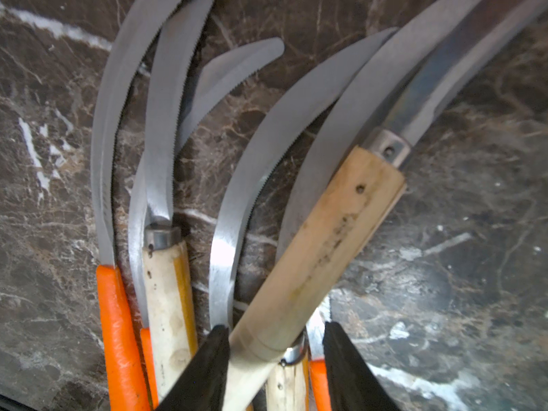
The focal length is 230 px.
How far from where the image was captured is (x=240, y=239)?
0.114 m

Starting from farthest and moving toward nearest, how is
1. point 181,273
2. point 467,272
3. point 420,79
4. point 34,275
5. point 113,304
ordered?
point 34,275 > point 113,304 > point 181,273 > point 467,272 > point 420,79

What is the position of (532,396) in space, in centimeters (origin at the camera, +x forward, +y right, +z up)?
(10.6, 12.1, -8.3)

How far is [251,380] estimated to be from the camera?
9.7cm

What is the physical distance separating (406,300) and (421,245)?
0.027 meters

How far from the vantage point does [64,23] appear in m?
0.111

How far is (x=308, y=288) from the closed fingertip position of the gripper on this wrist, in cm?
2.7

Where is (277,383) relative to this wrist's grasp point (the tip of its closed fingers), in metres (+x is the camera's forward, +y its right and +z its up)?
(0.019, 0.000, -0.032)

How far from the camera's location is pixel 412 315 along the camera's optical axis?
4.30 inches

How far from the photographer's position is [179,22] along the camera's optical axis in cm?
9.3

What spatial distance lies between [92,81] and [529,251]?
208mm

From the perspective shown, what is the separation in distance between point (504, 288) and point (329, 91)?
106 mm

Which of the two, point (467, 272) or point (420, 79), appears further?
point (467, 272)

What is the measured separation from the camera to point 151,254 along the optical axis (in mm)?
112

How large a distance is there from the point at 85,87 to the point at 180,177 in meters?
0.064

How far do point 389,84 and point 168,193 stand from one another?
10.4cm

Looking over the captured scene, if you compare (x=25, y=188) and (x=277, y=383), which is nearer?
(x=277, y=383)

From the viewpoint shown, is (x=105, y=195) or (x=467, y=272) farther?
(x=105, y=195)

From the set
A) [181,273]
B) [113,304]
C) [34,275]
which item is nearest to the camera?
[181,273]

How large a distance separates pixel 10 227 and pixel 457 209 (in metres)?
0.266

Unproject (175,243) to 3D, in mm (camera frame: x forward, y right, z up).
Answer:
(117, -50, -18)

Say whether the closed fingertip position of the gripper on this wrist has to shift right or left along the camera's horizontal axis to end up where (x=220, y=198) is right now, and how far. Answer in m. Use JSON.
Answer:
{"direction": "left", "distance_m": 0.029}

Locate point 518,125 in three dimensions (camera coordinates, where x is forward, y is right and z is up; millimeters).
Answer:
(80, 87, 27)

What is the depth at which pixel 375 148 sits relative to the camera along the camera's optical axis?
7.8cm

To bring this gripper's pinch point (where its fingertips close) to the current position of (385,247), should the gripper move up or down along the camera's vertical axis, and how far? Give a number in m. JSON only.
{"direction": "up", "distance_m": 0.032}

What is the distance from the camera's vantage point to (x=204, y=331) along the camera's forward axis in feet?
0.477

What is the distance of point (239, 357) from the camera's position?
0.308 feet
